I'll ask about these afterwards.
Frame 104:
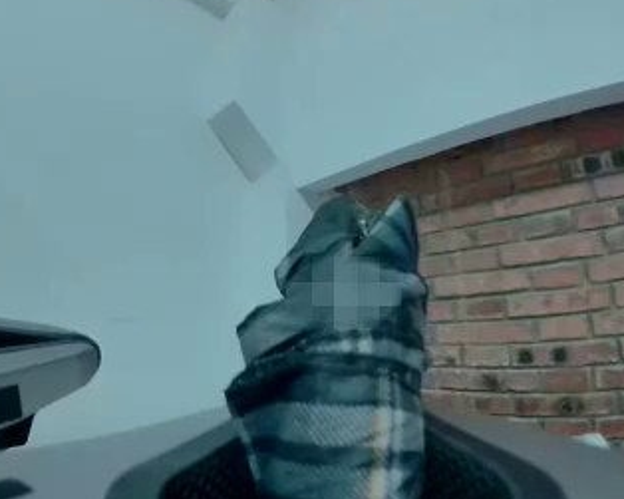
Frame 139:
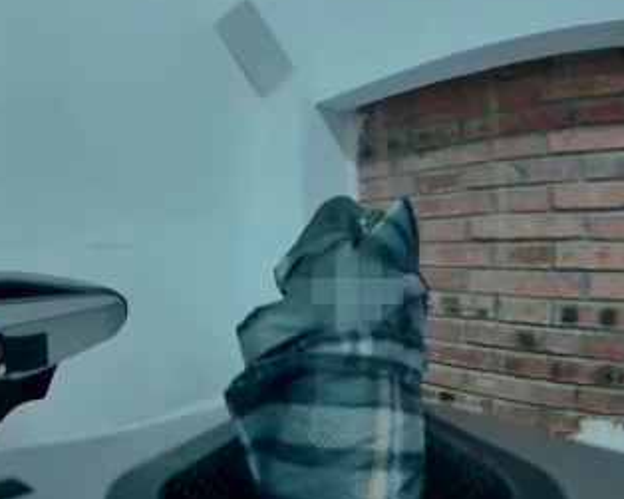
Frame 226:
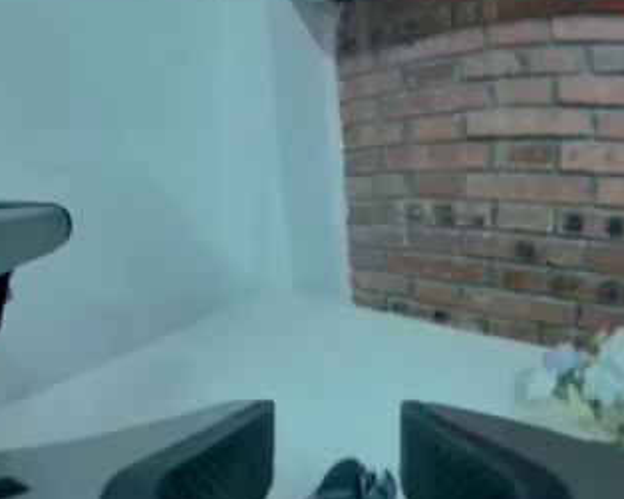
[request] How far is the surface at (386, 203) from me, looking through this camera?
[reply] 68.9 cm
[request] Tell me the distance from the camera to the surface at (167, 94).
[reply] 55.2 cm
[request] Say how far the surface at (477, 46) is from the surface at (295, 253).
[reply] 57.9 cm
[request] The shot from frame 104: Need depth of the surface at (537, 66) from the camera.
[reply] 47.0 cm
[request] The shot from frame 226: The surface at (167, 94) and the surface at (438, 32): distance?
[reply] 57.2 cm
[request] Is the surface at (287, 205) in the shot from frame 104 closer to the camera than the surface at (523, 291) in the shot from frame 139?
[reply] nope
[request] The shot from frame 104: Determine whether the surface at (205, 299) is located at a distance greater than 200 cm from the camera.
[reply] nope
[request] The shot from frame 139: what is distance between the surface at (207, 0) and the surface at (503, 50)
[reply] 73.4 cm
